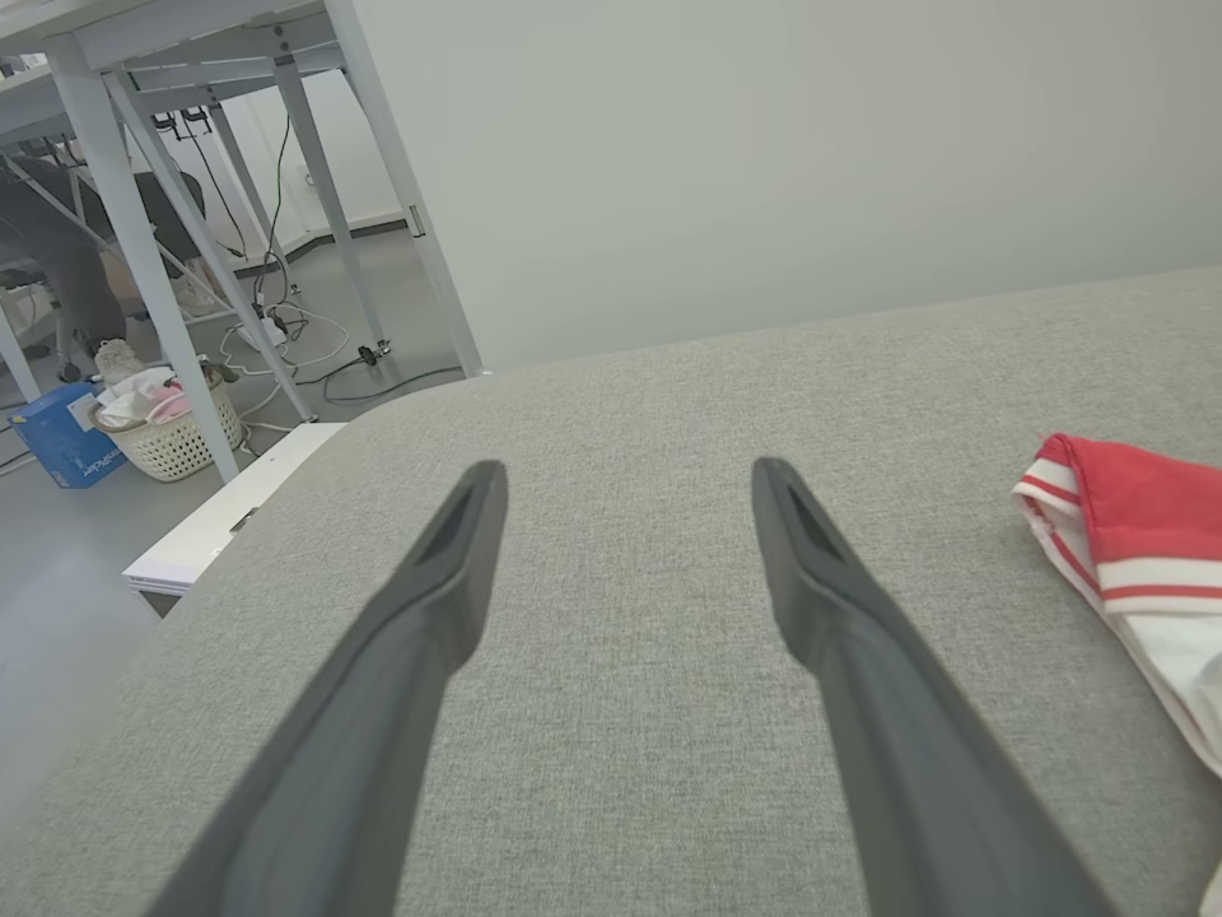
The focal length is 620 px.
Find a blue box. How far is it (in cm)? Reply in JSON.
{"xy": [75, 450], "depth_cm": 140.9}
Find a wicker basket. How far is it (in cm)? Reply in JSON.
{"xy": [166, 450], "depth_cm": 129.4}
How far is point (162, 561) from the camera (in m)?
0.76
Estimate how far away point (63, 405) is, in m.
1.37
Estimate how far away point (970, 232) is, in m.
0.61
